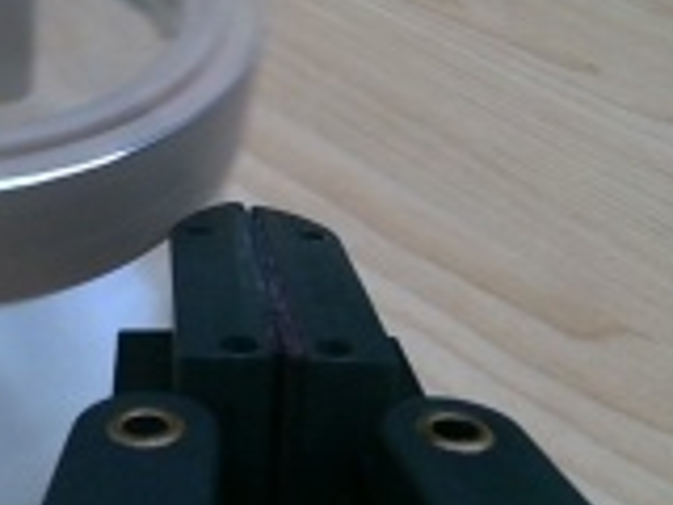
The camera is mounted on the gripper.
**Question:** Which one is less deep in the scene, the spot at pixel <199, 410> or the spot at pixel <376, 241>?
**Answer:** the spot at pixel <199, 410>

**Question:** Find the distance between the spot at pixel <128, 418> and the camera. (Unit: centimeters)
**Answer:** 7.3 centimetres

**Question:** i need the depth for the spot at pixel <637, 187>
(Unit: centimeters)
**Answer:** 25.9 centimetres

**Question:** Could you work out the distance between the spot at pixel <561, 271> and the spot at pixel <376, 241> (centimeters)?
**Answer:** 4.4 centimetres

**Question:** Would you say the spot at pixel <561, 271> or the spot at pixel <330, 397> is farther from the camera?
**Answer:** the spot at pixel <561, 271>

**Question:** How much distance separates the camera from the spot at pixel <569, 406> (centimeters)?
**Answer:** 20.0 centimetres

